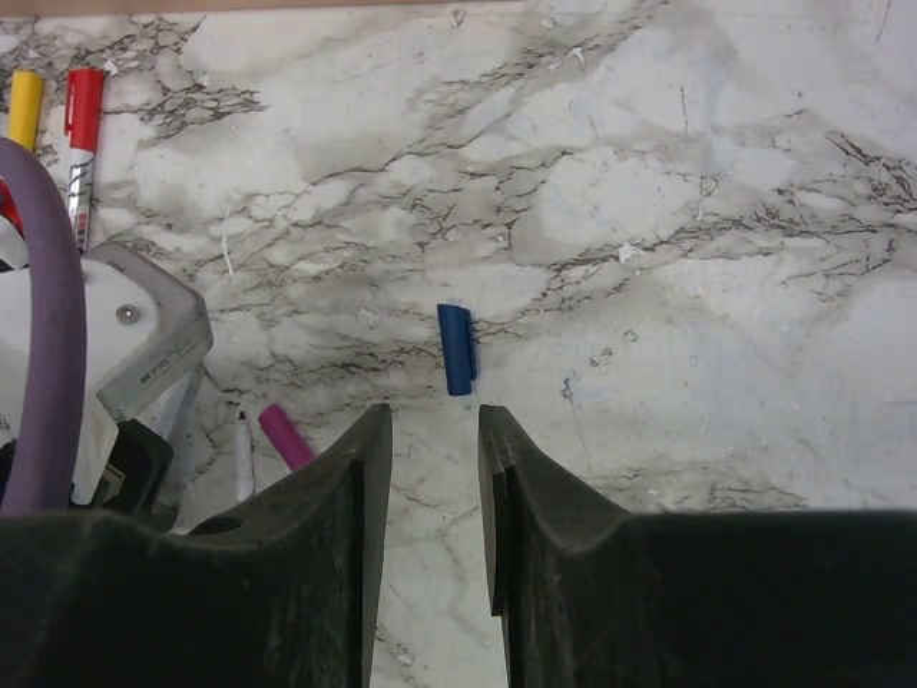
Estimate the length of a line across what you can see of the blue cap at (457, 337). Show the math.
Actual size ≈ 4.1 cm
Endpoints: (453, 304), (465, 395)
Size in pixels = √((465 − 453)² + (395 − 304)²) = 92 px
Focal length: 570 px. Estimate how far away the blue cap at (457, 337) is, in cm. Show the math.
Distance from the camera = focal length × actual size / size in pixels = 570 × 4.1 / 92 = 25.4 cm
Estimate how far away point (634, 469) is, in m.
0.25
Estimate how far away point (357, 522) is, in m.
0.10
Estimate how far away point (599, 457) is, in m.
0.25
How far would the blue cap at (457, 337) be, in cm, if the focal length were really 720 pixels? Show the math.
Distance from the camera = focal length × actual size / size in pixels = 720 × 4.1 / 92 = 32.1 cm
